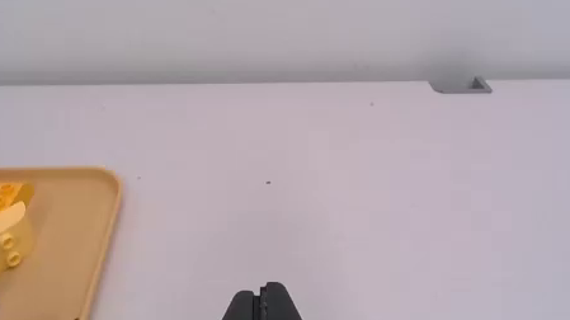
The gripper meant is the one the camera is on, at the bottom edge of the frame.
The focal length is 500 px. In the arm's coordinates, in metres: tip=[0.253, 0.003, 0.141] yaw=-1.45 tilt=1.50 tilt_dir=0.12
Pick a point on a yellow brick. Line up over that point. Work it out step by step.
Yellow brick: pixel (10, 196)
Going straight down, the gripper lands: below the picture
Offset right in the picture ≈ -0.187 m
Offset up in the picture ≈ 0.230 m
Picture right, in the arm's axes = (cos(yaw), sin(yaw)) = (cos(-1.45), sin(-1.45)) = (0.121, -0.993)
Picture up, in the arm's axes = (-sin(yaw), cos(yaw)) = (0.993, 0.121)
Move = offset right × picture right + offset up × picture up = -0.187 × (0.121, -0.993) + 0.230 × (0.993, 0.121) = (0.206, 0.214) m
Target = tip + move = (0.253, 0.003) + (0.206, 0.214) = (0.459, 0.217) m
Length of the move = √(0.206² + 0.214²) = 0.297 m
Lined up before the move (within 0.02 m)? 0.297 ≥ 0.02, so no
